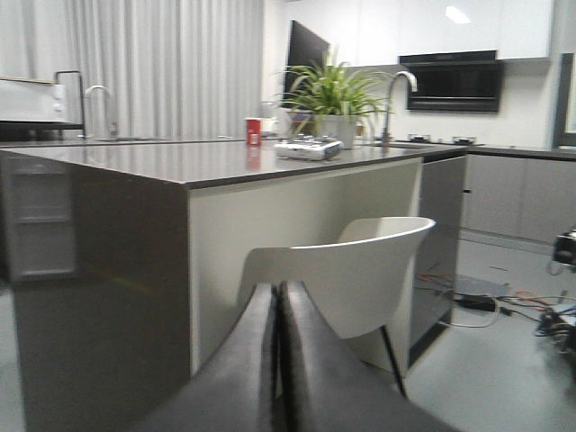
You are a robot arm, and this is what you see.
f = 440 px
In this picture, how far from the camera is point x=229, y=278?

The camera is 139.0 centimeters from point x=229, y=278.

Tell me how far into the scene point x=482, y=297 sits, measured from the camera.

Roughly 277.6 centimeters from the viewpoint.

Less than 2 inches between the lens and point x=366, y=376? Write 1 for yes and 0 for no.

0

